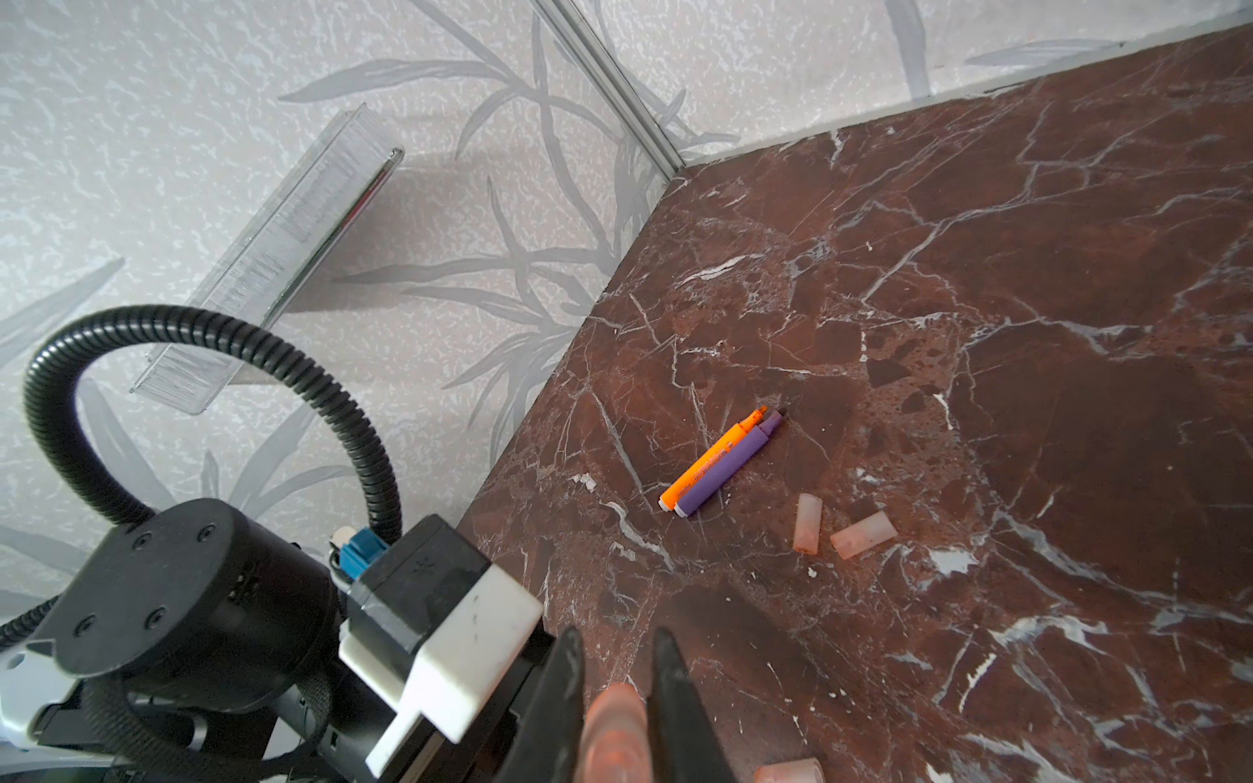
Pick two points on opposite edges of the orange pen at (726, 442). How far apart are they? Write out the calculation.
Real size: about 12.2 cm
Edges: (662, 507), (762, 406)
Size in pixels = sqrt((762 - 662)^2 + (507 - 406)^2) = 142 px
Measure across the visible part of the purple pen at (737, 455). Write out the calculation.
Real size: about 11.8 cm
Edges: (677, 514), (781, 413)
Size in pixels = sqrt((781 - 677)^2 + (514 - 413)^2) = 145 px
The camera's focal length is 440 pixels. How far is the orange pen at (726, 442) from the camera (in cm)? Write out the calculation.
Depth = focal length * real size / size in pixels = 440 * 12.2 / 142 = 37.8 cm
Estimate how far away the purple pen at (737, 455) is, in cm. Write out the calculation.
Depth = focal length * real size / size in pixels = 440 * 11.8 / 145 = 35.8 cm
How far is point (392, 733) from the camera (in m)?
0.135
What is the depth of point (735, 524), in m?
0.354
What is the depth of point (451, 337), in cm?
67.5
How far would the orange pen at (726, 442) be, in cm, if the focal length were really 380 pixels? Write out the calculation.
Depth = focal length * real size / size in pixels = 380 * 12.2 / 142 = 32.6 cm
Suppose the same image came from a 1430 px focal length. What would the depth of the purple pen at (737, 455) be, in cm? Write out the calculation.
Depth = focal length * real size / size in pixels = 1430 * 11.8 / 145 = 116.4 cm
